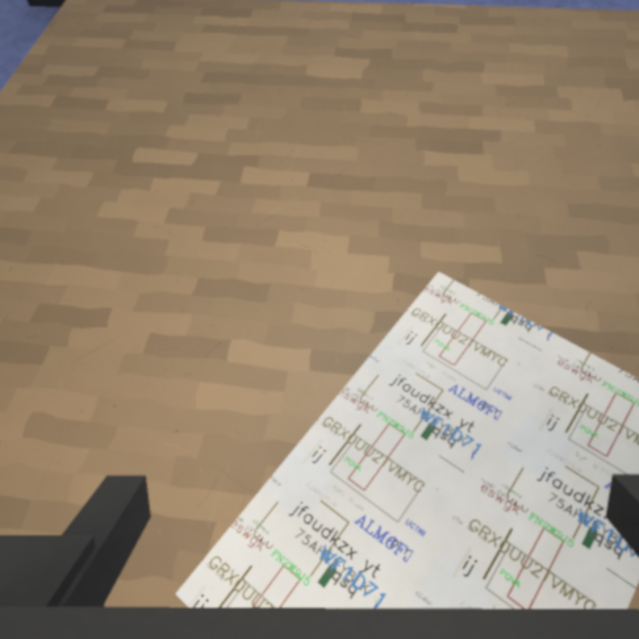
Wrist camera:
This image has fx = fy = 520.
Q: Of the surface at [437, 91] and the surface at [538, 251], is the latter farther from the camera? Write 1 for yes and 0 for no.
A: 0
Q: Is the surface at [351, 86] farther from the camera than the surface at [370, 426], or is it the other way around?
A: I think the surface at [351, 86].
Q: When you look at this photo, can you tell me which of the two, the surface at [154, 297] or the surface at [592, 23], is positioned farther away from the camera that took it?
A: The surface at [592, 23] is more distant.
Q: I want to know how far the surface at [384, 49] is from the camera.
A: Roughly 60.3 cm from the viewpoint.
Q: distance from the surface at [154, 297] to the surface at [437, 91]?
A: It's about 36.4 cm.
